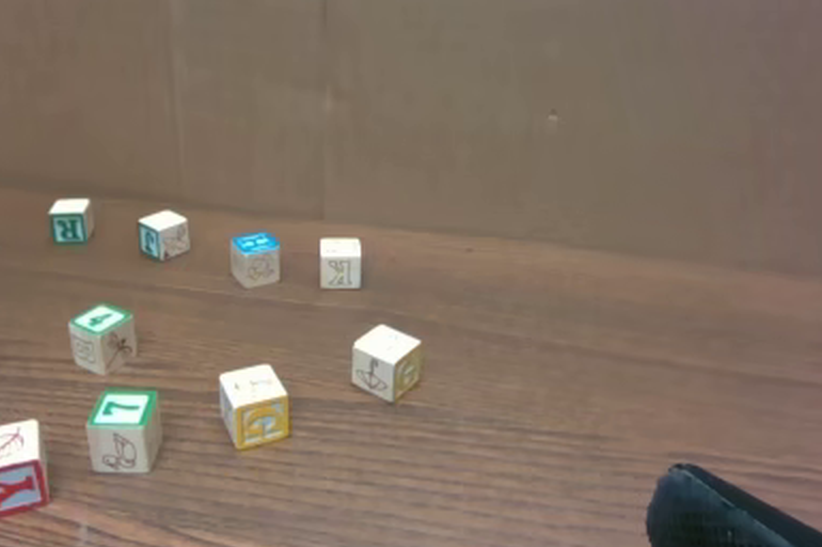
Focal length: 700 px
**Question:** what's the real distance the pale cube at pixel <124, 417> to the red-edged block at pixel <11, 490>
Options: 59 mm | 111 mm | 32 mm
**Answer:** 59 mm

**Question:** Determine whether the pale cube at pixel <124, 417> is narrower than 20 mm.
Options: No | Yes
**Answer:** No

**Question:** For this image, determine the depth of the pale cube at pixel <124, 417>.
Options: 346 mm | 189 mm
**Answer:** 346 mm

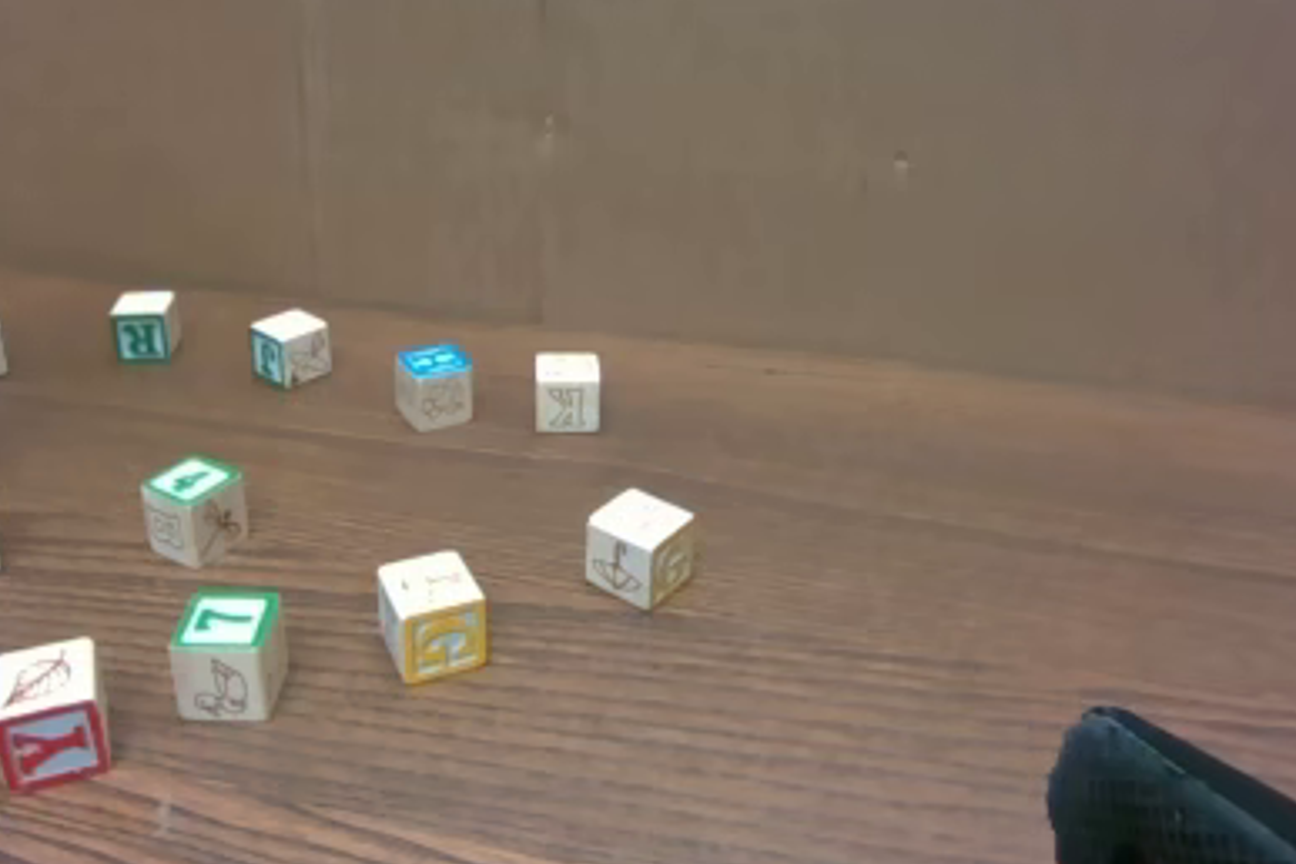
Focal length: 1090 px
**Question:** what's the real distance the pale cube at pixel <229, 637> to the red-edged block at pixel <51, 748>
Options: 59 mm | 29 mm | 15 mm | 7 mm
**Answer:** 59 mm

**Question:** For this image, determine the depth of the pale cube at pixel <229, 637>.
Options: 158 mm | 344 mm | 1629 mm | 749 mm
**Answer:** 344 mm

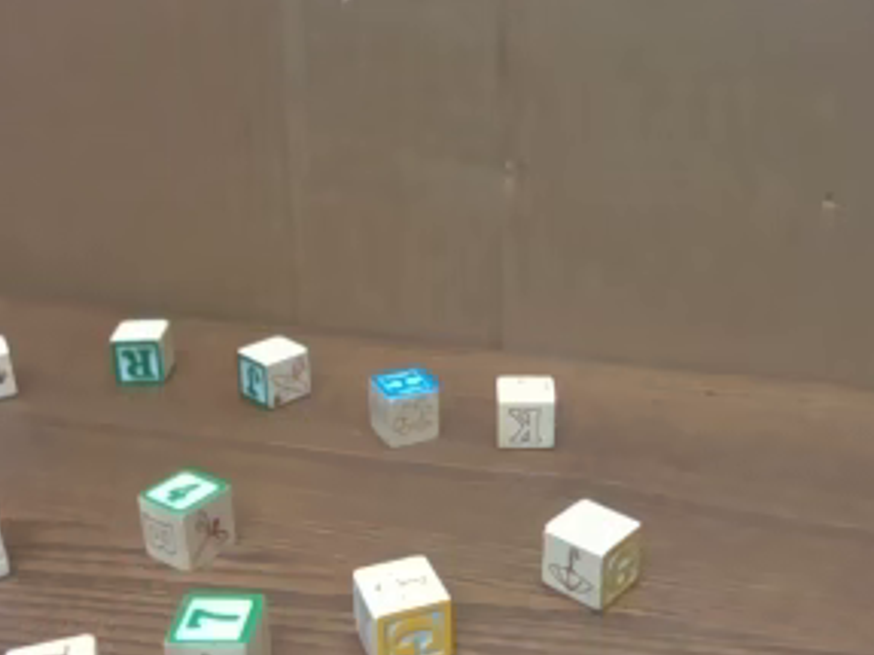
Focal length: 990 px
**Question:** what's the real distance the pale cube at pixel <217, 635> to the white cube at pixel <589, 559>
Options: 145 mm | 74 mm
**Answer:** 145 mm

**Question:** For this image, determine the depth of the pale cube at pixel <217, 635>.
Options: 571 mm | 949 mm | 207 mm | 344 mm
**Answer:** 344 mm

